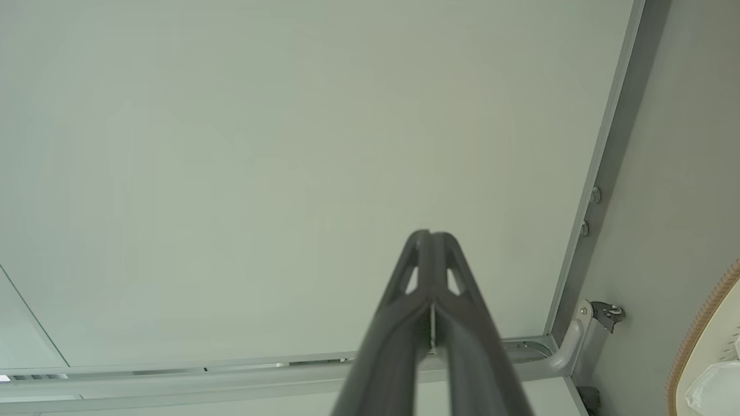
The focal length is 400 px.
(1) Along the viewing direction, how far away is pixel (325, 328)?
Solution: Around 96 cm.
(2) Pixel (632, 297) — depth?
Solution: Around 72 cm.
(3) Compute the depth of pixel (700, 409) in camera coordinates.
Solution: Around 42 cm.
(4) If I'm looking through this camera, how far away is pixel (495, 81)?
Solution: Around 66 cm.
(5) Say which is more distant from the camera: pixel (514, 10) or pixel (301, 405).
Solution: Pixel (301, 405).
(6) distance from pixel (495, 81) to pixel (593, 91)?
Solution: Around 18 cm.
